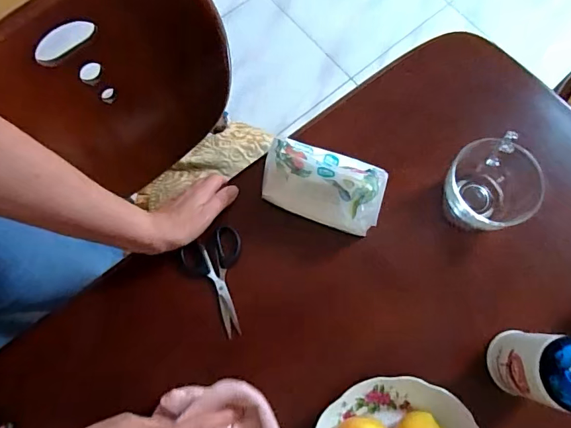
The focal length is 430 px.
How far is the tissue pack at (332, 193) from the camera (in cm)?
53.2
